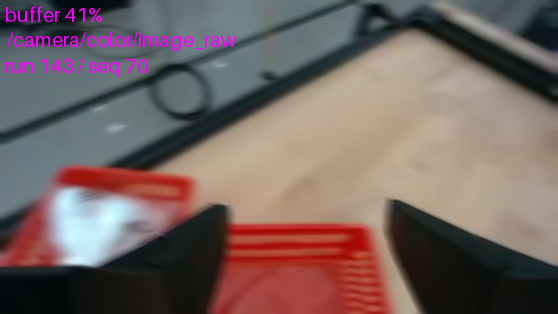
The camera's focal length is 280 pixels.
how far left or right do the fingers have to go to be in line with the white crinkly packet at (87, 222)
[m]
0.135 to the left
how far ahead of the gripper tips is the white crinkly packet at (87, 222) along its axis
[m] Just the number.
0.058
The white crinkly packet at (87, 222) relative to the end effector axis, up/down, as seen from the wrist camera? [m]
0.044 down
